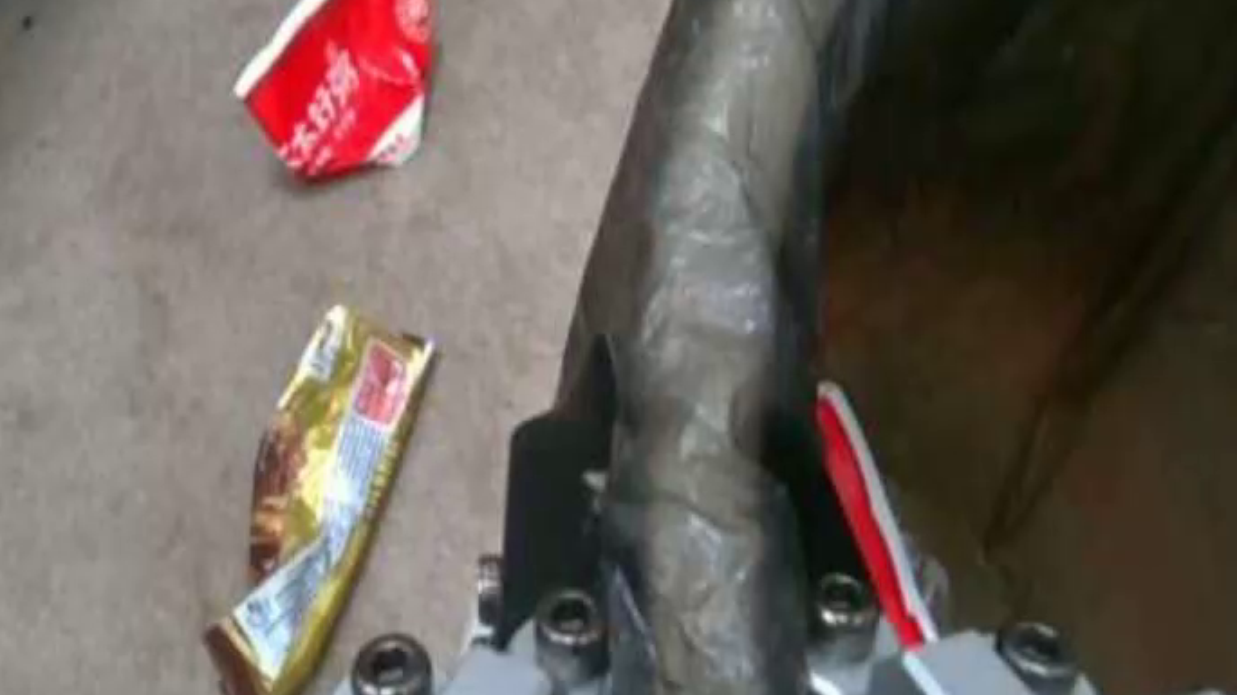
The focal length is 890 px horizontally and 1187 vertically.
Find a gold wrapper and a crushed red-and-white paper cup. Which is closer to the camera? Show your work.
Gold wrapper: at (331, 448), depth ~ 48.6 cm
Crushed red-and-white paper cup: at (336, 83), depth ~ 60.5 cm
Compare the depths: 48.6 < 60.5
Closer to the camera: gold wrapper
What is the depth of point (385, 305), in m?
0.569
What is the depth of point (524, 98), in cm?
66.8
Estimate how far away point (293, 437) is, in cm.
48.4
